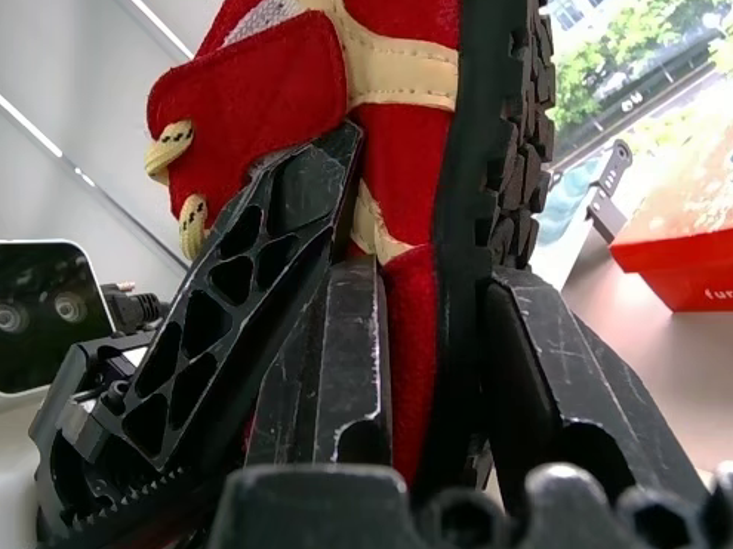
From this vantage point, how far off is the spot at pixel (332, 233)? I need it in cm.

9.9 cm.

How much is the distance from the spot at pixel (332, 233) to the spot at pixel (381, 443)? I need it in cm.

4.5 cm.

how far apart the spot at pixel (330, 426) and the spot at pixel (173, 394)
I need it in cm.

5.1 cm.

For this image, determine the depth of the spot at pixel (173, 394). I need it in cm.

10.2 cm.

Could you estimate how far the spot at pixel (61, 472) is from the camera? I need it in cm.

12.4 cm.

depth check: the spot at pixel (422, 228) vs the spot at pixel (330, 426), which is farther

The spot at pixel (422, 228).

